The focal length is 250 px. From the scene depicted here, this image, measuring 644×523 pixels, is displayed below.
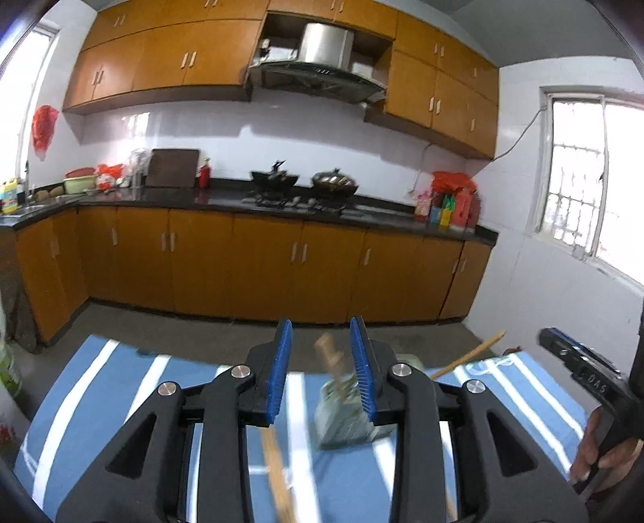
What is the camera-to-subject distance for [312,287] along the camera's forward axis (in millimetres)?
1511

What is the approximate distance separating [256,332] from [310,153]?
4.348ft

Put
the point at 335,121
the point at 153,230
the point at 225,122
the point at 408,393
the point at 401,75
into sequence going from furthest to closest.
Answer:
the point at 335,121 → the point at 225,122 → the point at 401,75 → the point at 153,230 → the point at 408,393

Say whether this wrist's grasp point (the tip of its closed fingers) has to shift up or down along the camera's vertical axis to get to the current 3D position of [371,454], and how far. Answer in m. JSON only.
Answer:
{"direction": "down", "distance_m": 0.262}

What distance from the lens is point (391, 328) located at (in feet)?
5.846

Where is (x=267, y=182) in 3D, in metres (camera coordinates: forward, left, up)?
(1.407, 0.319, 0.467)

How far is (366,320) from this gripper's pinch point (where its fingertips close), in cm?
164.8

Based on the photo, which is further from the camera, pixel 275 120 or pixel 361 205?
pixel 361 205

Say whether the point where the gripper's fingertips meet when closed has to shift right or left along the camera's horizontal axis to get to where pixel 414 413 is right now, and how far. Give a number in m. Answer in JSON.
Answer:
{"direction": "right", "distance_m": 0.027}

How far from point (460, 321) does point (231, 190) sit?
2.223 m

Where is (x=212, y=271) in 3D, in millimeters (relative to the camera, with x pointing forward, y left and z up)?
(1344, 626, -58)

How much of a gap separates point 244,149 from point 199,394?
186.5cm

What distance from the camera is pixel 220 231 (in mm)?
1270

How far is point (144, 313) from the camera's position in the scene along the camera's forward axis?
1.351 metres

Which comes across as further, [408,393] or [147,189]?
[147,189]

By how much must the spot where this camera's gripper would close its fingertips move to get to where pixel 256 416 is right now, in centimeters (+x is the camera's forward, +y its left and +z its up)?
(-6.6, 2.0, -1.3)

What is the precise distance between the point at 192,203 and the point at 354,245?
3.131ft

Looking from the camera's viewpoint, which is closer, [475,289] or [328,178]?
[328,178]

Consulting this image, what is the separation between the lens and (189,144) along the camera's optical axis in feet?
5.020

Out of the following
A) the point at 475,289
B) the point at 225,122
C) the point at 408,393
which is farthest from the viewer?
the point at 475,289

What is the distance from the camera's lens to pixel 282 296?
149.3cm

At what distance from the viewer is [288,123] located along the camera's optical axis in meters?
1.633

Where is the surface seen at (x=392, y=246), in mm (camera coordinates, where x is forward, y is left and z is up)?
(1514, -446, 94)

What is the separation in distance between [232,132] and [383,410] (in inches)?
75.87

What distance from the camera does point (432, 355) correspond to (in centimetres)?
150.8

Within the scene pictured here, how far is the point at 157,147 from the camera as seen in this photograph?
147.2 centimetres

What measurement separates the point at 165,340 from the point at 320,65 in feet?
6.033
